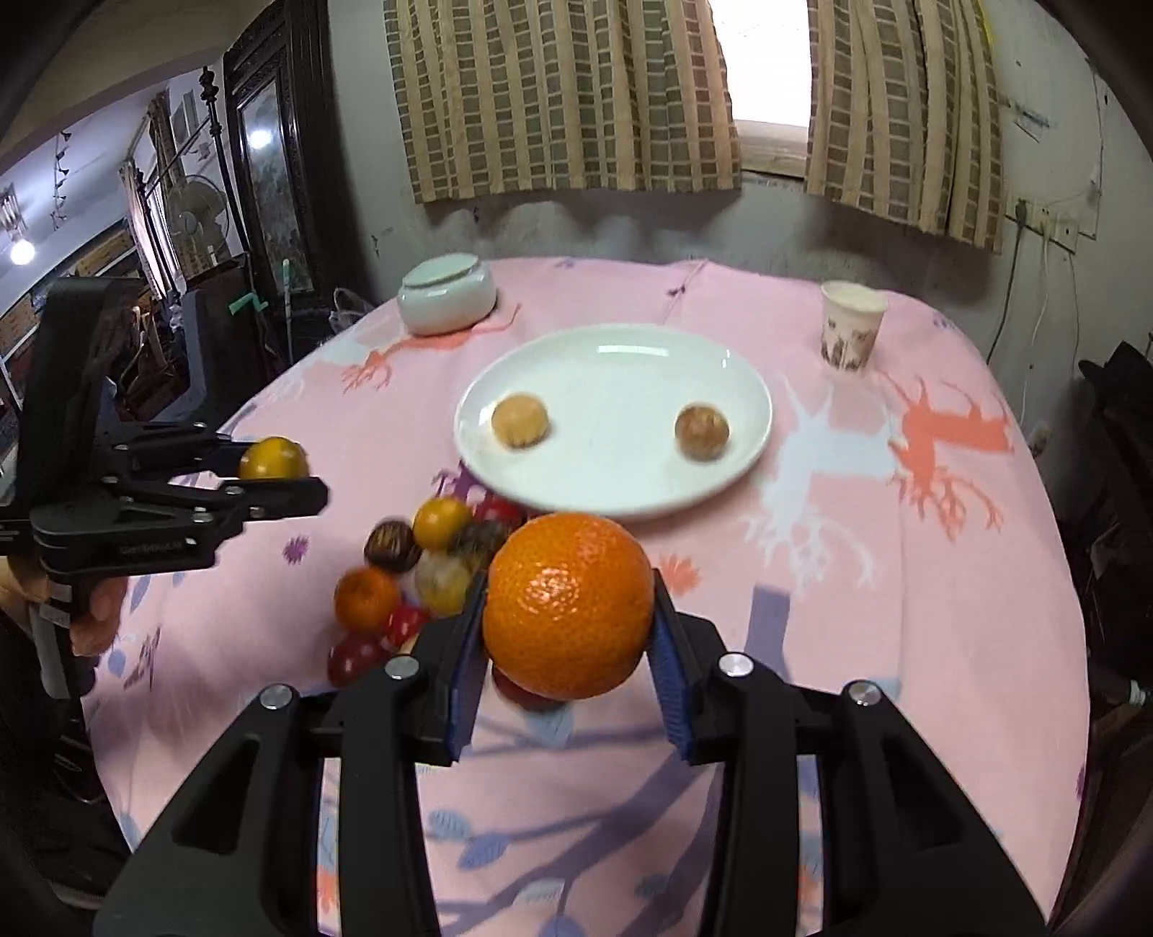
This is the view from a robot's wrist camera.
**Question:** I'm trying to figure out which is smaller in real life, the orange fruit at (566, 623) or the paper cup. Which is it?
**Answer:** the orange fruit

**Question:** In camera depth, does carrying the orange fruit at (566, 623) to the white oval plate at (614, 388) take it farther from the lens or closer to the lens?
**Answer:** farther

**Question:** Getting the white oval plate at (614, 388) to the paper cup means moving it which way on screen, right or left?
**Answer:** right

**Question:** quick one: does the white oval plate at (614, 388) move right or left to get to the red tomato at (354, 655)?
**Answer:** left

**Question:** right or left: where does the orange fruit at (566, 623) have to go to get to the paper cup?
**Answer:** right

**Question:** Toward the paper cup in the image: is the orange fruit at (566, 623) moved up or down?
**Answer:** up

